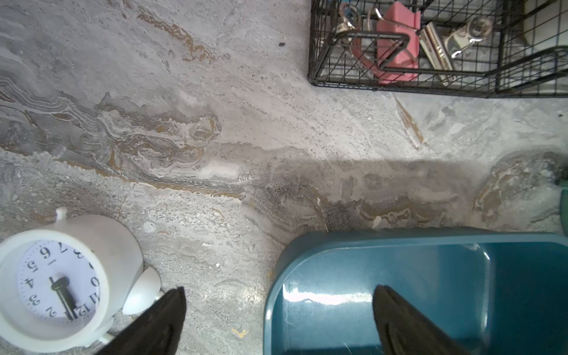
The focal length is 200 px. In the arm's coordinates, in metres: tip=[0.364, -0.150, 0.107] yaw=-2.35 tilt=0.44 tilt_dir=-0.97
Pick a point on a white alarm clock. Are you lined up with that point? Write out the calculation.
White alarm clock: at (72, 275)
Going straight down, the gripper lands at: (271, 232)
Offset right in the picture ≈ -0.154 m
Offset up in the picture ≈ -0.020 m
Picture right, in the arm's axes = (cos(yaw), sin(yaw)) = (cos(-2.35), sin(-2.35)) = (-0.703, -0.711)
Picture up, in the arm's axes = (-sin(yaw), cos(yaw)) = (0.711, -0.703)
Move = offset right · picture right + offset up · picture up = -0.154 · (-0.703, -0.711) + (-0.020) · (0.711, -0.703) = (0.094, 0.124) m
New position = tip + move = (0.364, -0.150) + (0.094, 0.124) = (0.458, -0.026) m
Length of the move = √(0.094² + 0.124²) = 0.156 m
Lined up (within 0.02 m)? 0.156 ≥ 0.02, so no
